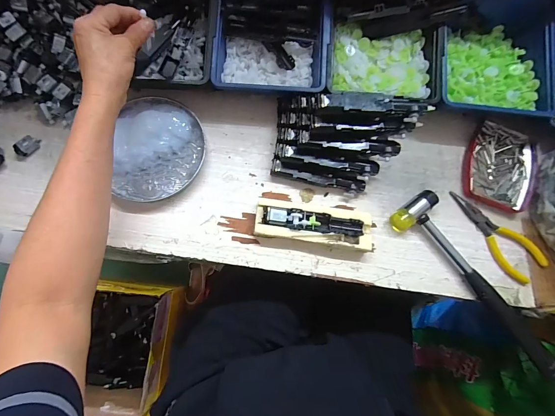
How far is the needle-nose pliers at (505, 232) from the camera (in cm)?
36.2
